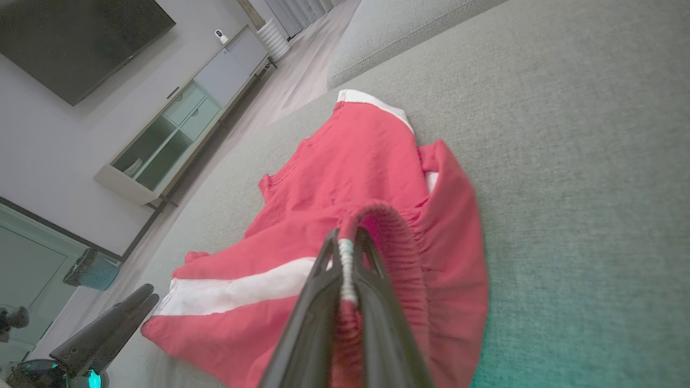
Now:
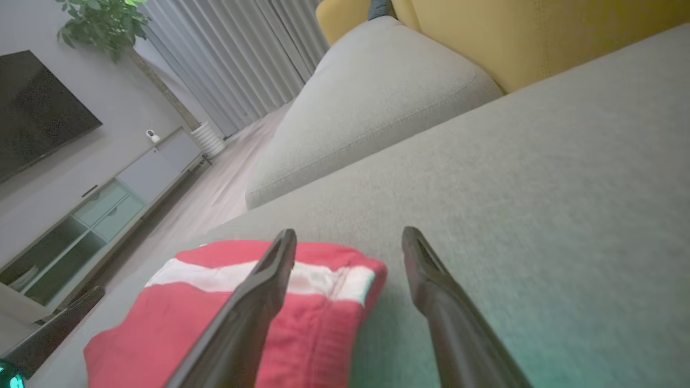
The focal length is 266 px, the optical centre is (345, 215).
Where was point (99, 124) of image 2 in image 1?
[173, 23]
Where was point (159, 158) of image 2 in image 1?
[229, 60]
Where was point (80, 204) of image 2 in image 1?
[168, 104]
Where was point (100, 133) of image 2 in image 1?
[175, 34]
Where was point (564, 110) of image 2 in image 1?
out of view
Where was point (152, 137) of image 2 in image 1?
[220, 37]
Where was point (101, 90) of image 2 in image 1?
out of view
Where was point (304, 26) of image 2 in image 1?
out of view
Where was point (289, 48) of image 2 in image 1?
out of view
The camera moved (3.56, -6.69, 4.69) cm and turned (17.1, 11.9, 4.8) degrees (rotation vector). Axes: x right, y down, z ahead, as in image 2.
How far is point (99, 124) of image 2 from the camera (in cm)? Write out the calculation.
Match in image 1: (173, 23)
Lens distortion: too large to triangulate
Depth by eye ~ 225.5 cm
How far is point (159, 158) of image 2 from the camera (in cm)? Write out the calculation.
Match in image 1: (229, 60)
Lens distortion: small
Corrected for the turn = (229, 60) rotated by (-17.1, -11.9, -4.8) degrees = (165, 153)
Disparity in x = 165 - 159 = 6 px, too small to triangulate
Depth by eye ~ 241.8 cm
